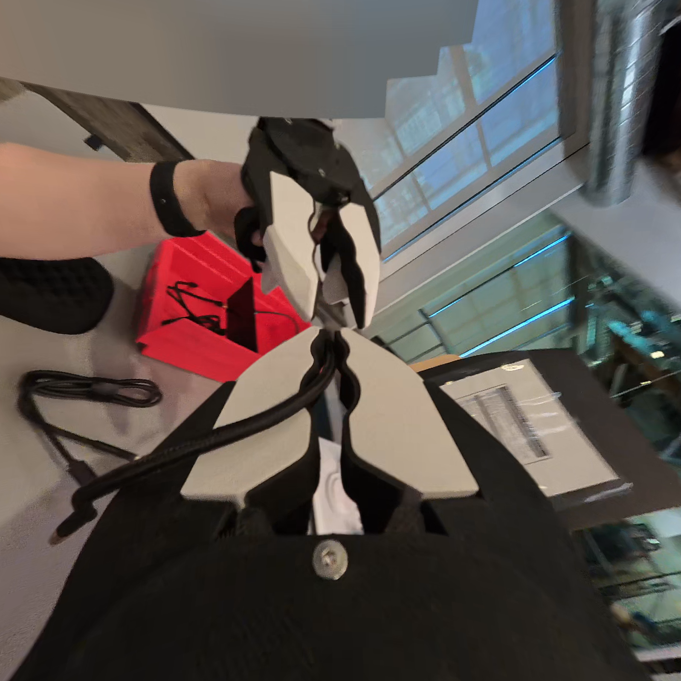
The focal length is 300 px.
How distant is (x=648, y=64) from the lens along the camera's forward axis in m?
2.007

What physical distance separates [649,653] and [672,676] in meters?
0.782

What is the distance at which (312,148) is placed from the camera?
20.7 cm

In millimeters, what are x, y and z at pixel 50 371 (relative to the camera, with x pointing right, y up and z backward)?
(-282, -30, -288)

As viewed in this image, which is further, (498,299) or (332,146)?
(498,299)

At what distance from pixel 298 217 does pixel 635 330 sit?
15.508ft

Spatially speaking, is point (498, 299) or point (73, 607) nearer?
point (73, 607)

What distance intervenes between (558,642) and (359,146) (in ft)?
10.619

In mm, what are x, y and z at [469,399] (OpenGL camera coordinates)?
(220, -101, -522)

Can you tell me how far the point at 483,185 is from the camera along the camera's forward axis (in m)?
3.298

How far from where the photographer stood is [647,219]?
2.597m

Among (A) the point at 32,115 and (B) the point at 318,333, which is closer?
(B) the point at 318,333

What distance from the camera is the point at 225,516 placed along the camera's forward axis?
2.32 inches

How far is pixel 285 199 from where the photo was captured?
0.179 metres

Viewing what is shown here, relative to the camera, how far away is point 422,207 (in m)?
3.327

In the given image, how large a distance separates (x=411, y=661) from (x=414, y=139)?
339.6cm

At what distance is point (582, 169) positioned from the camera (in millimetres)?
2998

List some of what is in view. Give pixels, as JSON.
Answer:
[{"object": "red bin", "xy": [192, 299]}, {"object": "black usb-c cable", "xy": [246, 424]}]
